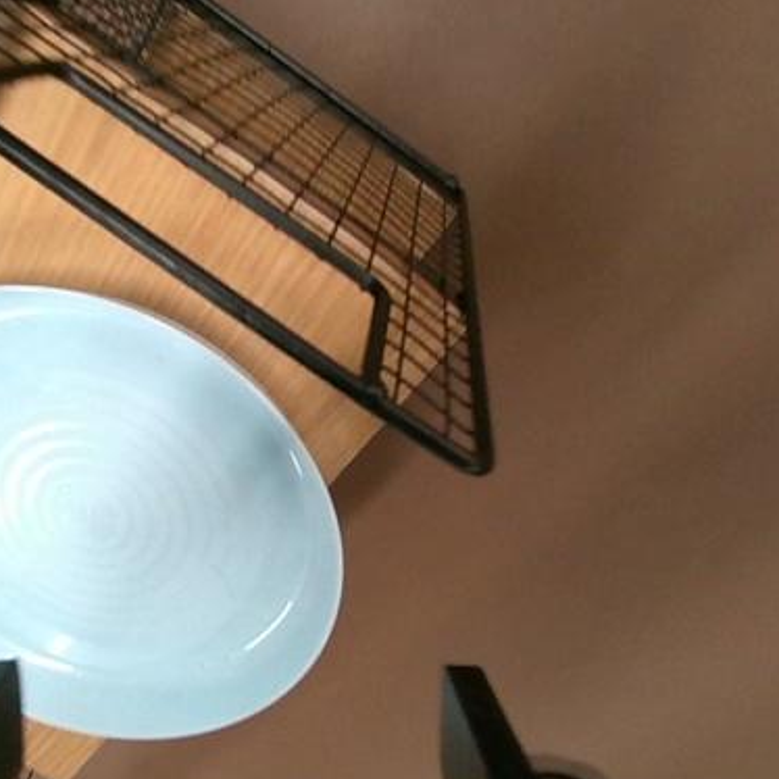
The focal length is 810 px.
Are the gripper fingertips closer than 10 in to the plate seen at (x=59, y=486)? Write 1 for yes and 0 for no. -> 1
